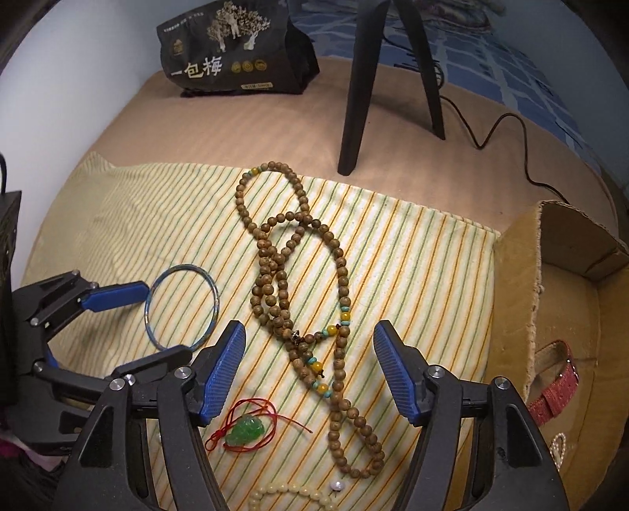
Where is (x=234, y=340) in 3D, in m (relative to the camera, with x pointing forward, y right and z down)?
(0.103, -0.034, 0.036)

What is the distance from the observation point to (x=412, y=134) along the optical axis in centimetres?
20.0

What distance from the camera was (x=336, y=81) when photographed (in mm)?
252

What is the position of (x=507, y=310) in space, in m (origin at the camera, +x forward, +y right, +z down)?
(0.101, 0.113, 0.028)

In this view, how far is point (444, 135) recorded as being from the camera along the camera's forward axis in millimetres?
196

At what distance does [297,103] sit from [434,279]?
0.237m

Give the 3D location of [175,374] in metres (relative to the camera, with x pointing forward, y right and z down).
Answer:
(0.070, -0.048, 0.040)

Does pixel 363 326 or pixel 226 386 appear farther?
pixel 363 326

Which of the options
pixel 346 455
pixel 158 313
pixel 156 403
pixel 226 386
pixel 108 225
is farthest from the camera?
pixel 108 225

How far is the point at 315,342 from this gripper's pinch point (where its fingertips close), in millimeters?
15

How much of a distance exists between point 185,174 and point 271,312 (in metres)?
0.173

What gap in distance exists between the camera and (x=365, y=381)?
12.6 centimetres

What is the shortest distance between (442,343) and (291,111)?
0.263m

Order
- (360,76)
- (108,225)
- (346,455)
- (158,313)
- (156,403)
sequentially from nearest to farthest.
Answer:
(156,403) → (346,455) → (360,76) → (158,313) → (108,225)

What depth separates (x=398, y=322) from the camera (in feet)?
0.449

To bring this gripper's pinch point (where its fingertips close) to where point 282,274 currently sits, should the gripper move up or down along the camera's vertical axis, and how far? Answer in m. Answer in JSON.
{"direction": "up", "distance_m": 0.028}

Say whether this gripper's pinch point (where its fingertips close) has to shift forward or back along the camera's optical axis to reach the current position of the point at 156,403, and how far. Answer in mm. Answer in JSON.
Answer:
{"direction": "back", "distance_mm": 70}

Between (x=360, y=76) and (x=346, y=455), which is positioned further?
(x=360, y=76)

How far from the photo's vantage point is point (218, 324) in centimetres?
15.2

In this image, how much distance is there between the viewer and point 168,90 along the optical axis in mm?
323

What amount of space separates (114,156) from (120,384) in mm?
383

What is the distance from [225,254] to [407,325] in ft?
0.437

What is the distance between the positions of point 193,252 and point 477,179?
0.831ft

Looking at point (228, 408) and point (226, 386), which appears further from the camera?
point (228, 408)

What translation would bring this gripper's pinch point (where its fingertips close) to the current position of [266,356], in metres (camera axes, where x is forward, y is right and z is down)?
(0.011, -0.027, 0.022)

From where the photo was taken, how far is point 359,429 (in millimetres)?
115

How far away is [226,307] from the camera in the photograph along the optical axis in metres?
0.155
